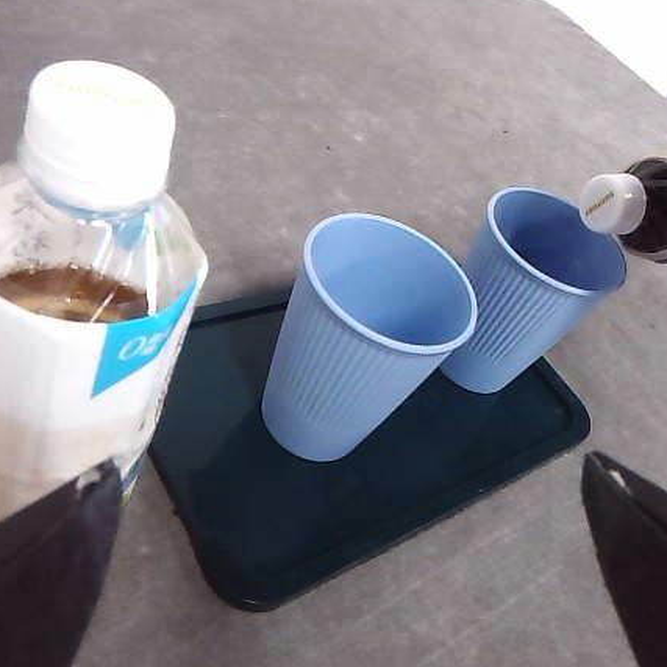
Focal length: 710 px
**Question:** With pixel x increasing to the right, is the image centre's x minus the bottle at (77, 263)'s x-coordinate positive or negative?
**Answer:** Positive

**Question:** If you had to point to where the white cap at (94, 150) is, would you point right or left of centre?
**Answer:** Left

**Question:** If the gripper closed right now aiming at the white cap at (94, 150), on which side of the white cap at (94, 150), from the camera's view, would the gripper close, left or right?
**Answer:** Right

